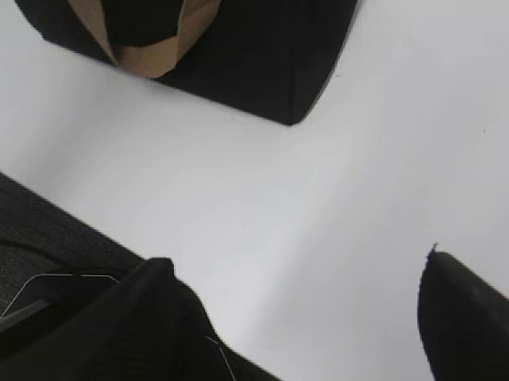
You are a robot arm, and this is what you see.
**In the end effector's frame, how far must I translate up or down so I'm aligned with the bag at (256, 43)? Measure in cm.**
3.7 cm up

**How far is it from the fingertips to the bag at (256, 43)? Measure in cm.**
about 23.2 cm

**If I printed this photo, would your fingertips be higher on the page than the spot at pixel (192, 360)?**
yes

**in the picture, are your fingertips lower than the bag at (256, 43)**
yes

